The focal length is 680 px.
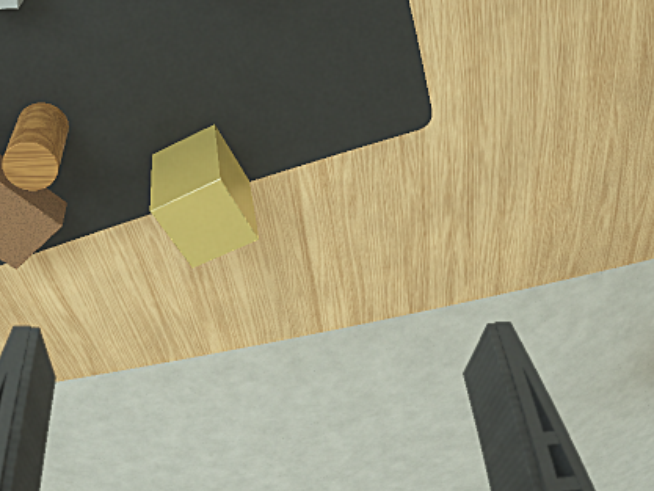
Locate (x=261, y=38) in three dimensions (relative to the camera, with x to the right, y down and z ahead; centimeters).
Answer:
(-4.0, -13.3, 42.2)

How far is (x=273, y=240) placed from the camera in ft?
1.744

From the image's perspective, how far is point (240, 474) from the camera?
2351 millimetres

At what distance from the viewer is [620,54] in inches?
18.69

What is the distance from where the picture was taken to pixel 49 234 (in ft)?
1.481

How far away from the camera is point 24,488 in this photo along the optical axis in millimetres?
93

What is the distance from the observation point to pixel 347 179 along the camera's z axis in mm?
507

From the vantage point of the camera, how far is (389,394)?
7.127ft

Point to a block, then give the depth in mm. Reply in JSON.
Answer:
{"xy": [203, 198], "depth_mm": 411}

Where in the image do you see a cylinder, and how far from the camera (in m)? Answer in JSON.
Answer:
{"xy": [36, 146], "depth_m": 0.380}

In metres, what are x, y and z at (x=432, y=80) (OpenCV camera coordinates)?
(0.075, -0.115, 0.465)

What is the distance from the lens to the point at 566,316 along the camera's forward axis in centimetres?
207.7
